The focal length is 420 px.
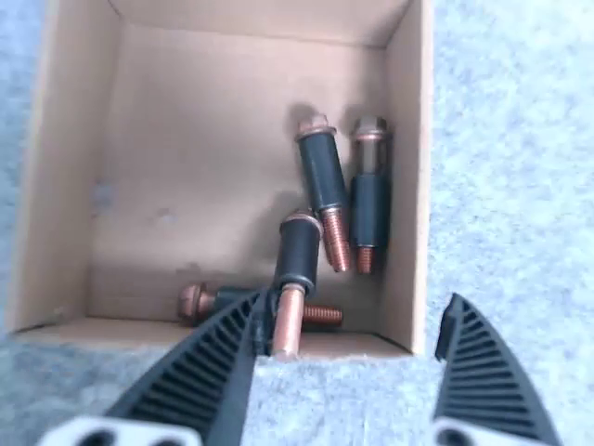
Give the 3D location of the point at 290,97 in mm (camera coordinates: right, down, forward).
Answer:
(-9, -65, 217)

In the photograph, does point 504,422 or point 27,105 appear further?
point 27,105

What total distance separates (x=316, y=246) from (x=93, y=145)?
111 millimetres

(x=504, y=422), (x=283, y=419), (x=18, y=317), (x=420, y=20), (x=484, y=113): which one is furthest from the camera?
(x=484, y=113)

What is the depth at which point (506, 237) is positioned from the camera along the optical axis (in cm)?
21.8

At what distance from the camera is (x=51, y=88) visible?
158 mm

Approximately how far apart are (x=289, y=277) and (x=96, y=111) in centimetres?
11.6

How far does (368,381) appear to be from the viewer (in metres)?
0.204

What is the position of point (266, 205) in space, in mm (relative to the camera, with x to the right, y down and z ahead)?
(-21, -9, 210)

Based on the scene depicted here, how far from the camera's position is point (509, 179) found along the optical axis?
0.727ft

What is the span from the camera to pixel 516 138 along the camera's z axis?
0.736 ft

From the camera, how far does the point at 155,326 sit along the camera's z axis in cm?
18.8

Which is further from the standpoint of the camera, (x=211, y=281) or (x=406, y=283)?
(x=211, y=281)

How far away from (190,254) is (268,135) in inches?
2.82

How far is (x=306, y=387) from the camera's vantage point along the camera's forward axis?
0.202 metres

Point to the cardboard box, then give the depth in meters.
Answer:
(407,140), 0.183 meters

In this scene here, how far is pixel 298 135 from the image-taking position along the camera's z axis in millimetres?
199
